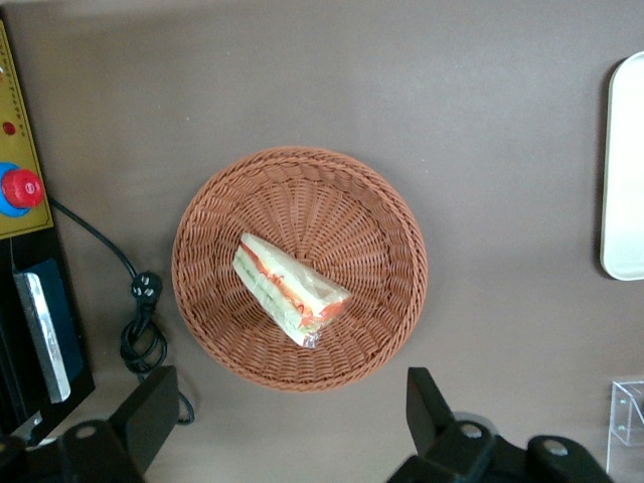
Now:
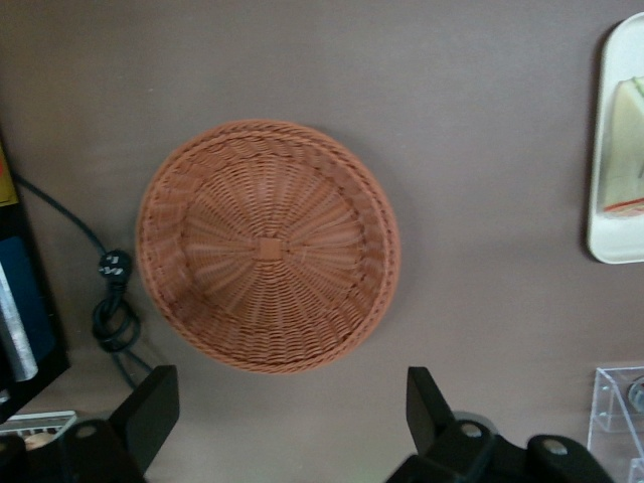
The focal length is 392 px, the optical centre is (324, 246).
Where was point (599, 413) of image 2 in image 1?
[617, 426]
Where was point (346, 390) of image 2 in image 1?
[370, 408]
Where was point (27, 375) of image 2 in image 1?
[62, 397]
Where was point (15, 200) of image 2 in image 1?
[51, 224]
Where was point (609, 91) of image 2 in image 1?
[616, 120]
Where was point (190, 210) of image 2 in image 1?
[222, 233]
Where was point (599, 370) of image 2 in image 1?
[615, 384]
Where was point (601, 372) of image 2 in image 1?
[617, 386]
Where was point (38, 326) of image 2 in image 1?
[69, 348]
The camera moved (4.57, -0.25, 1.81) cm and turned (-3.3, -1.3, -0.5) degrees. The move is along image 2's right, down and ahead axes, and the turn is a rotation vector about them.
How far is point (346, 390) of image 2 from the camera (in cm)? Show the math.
Same point in image 1: (370, 408)
Lens distortion: small
Corrected for the turn = (370, 408) rotated by (3.3, 1.3, 0.5) degrees = (377, 383)
Parallax in x = 377 − 346 = 31 px
Pixels from centre = 377 − 324 = 53 px
Depth = (focal length × move right − pixels from centre × move ahead) ÷ parallax = (392 × 4.57 − 53 × 1.81) ÷ 31 = (1791.44 − 95.93) ÷ 31 = 1695.51 ÷ 31 = 54.7 cm
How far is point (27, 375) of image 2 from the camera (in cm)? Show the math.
Same point in image 1: (62, 397)
Lens distortion: small
Corrected for the turn = (62, 397) rotated by (3.3, 1.3, 0.5) degrees = (79, 367)
Parallax in x = 79 − 27 = 52 px
Pixels from centre = 79 − 324 = -245 px
Depth = (focal length × move right − pixels from centre × move ahead) ÷ parallax = (392 × 4.57 − (-245) × 1.81) ÷ 52 = (1791.44 − (-443.45)) ÷ 52 = 2234.89 ÷ 52 = 43.0 cm
